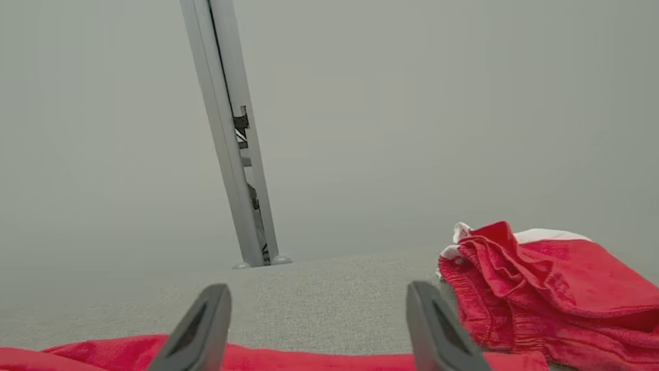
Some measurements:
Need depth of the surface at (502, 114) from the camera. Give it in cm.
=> about 69.8 cm
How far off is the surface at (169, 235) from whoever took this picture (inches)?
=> about 28.3 in
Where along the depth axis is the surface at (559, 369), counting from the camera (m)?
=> about 0.272 m
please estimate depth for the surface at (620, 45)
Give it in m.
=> about 0.675 m
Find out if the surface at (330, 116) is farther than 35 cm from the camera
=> yep
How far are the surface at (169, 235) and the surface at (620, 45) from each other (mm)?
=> about 761 mm
